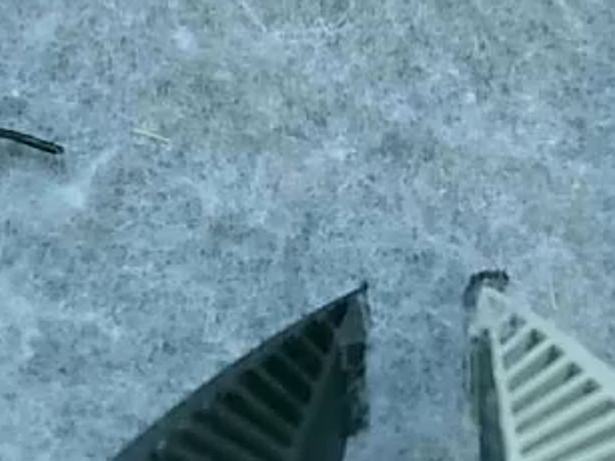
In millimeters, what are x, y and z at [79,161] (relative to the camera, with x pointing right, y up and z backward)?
(-37, 11, -153)

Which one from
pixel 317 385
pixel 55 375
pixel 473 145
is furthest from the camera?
pixel 55 375

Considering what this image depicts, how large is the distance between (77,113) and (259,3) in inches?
1.41

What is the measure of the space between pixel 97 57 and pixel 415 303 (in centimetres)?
6.6

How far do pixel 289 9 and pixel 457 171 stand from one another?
0.037 m

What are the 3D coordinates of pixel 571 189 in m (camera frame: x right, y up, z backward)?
(0.038, 0.006, -0.129)

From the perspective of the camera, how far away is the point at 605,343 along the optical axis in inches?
5.03

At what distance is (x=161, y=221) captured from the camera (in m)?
0.148

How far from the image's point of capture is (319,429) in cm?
10.8

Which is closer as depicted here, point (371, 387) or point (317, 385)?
point (317, 385)

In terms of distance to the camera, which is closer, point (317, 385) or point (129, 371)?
point (317, 385)

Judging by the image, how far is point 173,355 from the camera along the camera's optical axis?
0.148 metres

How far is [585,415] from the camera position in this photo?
0.093 m

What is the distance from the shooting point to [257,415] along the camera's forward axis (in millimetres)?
105

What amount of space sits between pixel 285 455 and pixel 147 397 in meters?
0.054

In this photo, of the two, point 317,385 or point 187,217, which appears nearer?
point 317,385

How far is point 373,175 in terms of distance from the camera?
138 millimetres

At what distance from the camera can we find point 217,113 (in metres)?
0.145

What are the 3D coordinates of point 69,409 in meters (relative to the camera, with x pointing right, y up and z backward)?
(-0.038, -0.029, -0.153)

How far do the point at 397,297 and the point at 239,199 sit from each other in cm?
3.0

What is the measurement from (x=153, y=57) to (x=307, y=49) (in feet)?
0.086

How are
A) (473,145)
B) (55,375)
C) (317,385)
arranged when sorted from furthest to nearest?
(55,375), (473,145), (317,385)

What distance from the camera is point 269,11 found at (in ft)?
0.467
